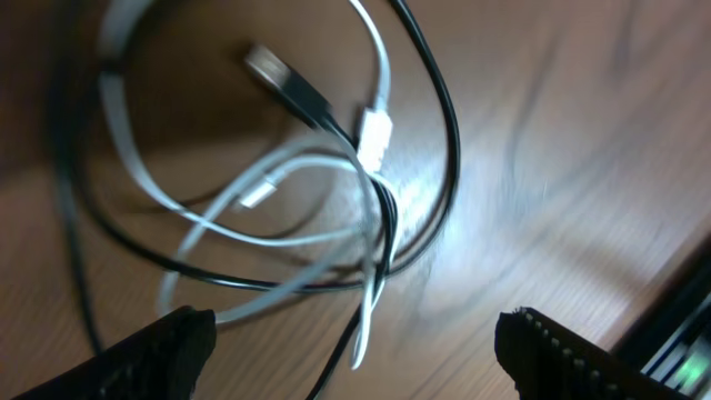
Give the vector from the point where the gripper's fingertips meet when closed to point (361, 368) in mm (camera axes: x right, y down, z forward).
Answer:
(3, 73, 134)

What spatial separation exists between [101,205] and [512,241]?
22.3 centimetres

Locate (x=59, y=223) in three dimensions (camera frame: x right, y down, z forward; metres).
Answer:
(-0.137, 0.011, 0.163)

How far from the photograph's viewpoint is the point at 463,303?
9.08 inches

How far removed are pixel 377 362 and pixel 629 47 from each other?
236 millimetres

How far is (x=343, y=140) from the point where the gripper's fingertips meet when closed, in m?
0.11

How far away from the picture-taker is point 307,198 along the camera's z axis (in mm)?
185

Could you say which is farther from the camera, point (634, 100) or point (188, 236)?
point (634, 100)

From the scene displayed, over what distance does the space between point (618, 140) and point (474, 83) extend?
105mm

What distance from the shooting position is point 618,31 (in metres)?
0.19

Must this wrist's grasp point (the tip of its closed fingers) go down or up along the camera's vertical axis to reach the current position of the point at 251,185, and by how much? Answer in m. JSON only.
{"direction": "up", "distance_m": 0.041}

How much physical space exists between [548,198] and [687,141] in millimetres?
102

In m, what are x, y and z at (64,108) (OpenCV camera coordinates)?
(-0.123, -0.039, 0.150)

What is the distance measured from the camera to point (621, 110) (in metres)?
0.21

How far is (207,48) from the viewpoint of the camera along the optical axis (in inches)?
6.07

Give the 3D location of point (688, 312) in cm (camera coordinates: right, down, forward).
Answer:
(23.8, 8.1, 25.8)

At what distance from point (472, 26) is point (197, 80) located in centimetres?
13.2

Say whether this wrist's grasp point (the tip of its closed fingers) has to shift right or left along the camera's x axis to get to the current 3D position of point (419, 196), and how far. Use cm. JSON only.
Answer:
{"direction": "right", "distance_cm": 3.5}

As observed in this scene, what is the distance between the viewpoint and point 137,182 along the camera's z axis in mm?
165

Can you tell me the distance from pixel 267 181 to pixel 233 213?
0.92 inches

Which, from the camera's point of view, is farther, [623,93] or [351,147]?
[623,93]

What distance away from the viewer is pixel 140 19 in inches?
5.74

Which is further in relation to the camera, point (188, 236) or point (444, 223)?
point (444, 223)

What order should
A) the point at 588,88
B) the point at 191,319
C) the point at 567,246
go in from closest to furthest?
the point at 191,319 < the point at 588,88 < the point at 567,246

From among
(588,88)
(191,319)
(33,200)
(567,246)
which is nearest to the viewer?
(191,319)

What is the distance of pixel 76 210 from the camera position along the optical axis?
16.3 centimetres

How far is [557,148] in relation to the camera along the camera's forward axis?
0.683ft
